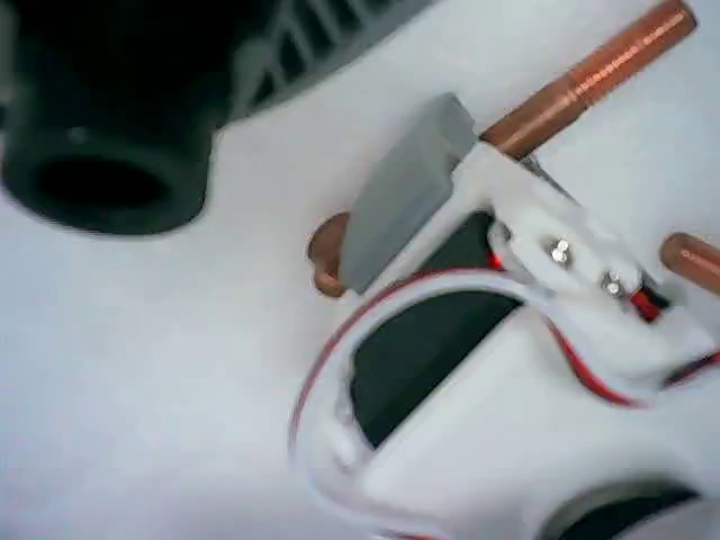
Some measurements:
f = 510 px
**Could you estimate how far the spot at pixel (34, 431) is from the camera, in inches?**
8.6 inches

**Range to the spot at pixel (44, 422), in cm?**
22.0 centimetres

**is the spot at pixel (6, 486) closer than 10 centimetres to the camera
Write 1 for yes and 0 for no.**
0

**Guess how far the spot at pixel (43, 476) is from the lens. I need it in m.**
0.209 metres

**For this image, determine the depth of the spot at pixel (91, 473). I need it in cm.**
21.1 centimetres

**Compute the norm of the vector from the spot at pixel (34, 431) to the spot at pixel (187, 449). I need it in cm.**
6.8 centimetres

